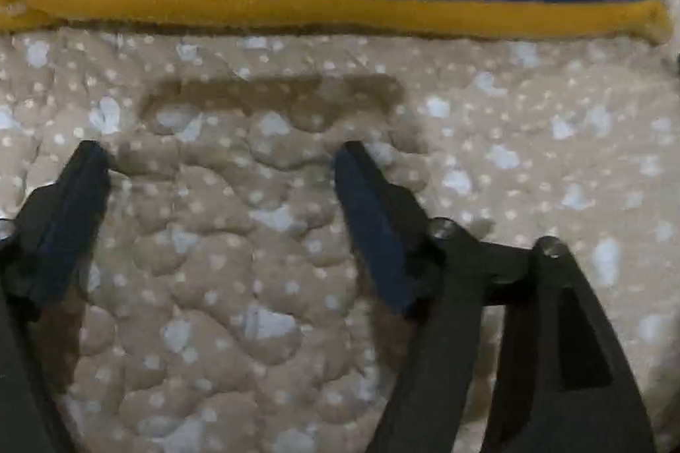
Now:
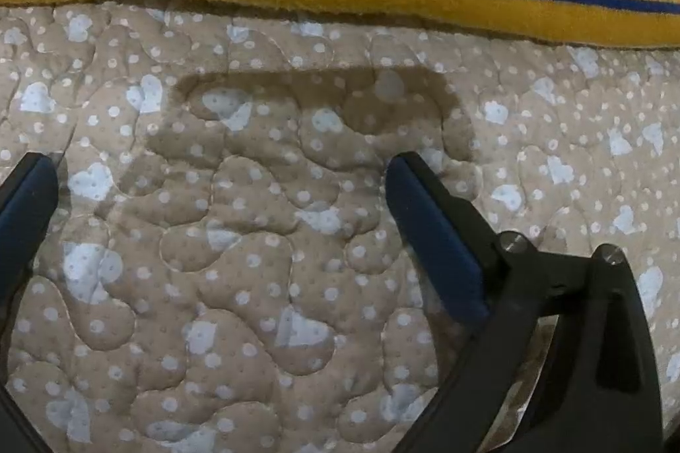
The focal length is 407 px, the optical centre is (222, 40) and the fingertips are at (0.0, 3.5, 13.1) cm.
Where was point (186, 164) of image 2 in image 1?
[146, 178]
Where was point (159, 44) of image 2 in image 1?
[114, 66]
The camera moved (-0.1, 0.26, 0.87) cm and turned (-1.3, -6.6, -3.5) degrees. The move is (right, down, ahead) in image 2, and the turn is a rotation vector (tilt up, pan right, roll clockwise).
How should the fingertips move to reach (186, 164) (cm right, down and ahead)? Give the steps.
Match in image 1: (146, 178)
Lens distortion: small
Without the rotation = (146, 178) rotated by (1.3, 6.6, 3.5) degrees = (186, 162)
Shift in y = 162 - 164 = -2 px, too small to triangulate
Depth: about 10.6 cm
Right of the camera: about -1.0 cm
Down from the camera: about 3.4 cm
From the fingertips = (right, down, depth) - fingertips = (-1.0, 3.4, 10.6) - (0.0, 3.5, 13.1) = (-1.0, -0.1, -2.5) cm
Between the fingers? yes
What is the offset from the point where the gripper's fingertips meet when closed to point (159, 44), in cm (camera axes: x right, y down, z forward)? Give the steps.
Match in image 1: (114, 66)
Lens distortion: small
Without the rotation = (114, 66) rotated by (1.3, 6.6, 3.5) degrees = (162, 51)
Shift in y = 51 - 44 = 7 px, too small to triangulate
Depth: about 13.6 cm
Right of the camera = (x - centre x) * depth / focal length = (159 - 222) * 13.6 / 407 = -2.1 cm
Down from the camera = (y - centre y) * depth / focal length = (44 - 40) * 13.6 / 407 = 0.1 cm
From the fingertips = (right, down, depth) - fingertips = (-2.1, 0.1, 13.6) - (0.0, 3.5, 13.1) = (-2.1, -3.4, 0.5) cm
Between the fingers? no
